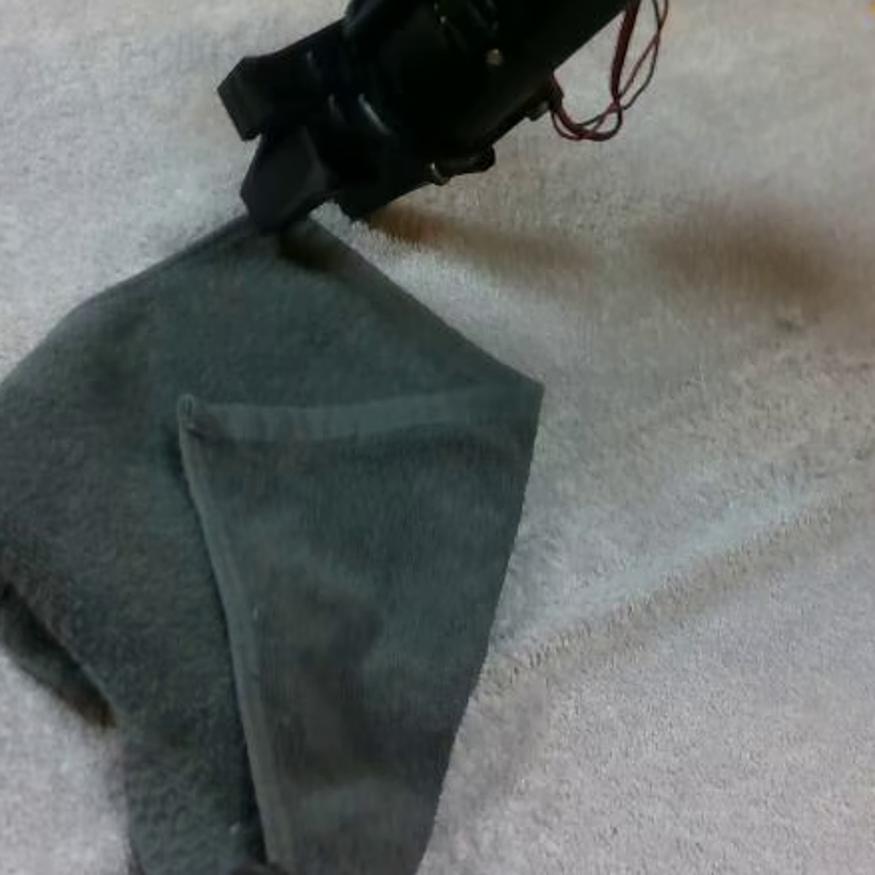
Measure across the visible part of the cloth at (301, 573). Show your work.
Real span ≈ 18.6 cm
Endpoints: (74, 705), (533, 439)
Apparent span = sqrt((533 - 74)^2 + (705 - 439)^2) = 531 px
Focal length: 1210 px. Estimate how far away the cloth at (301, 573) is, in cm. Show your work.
Depth = focal length * real span / apparent span = 1210 * 18.6 / 531 = 42.4 cm
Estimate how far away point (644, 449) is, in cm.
49.3
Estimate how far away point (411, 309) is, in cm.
48.3
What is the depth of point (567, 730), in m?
0.424
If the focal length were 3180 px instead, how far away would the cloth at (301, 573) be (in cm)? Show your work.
Depth = focal length * real span / apparent span = 3180 * 18.6 / 531 = 111.4 cm
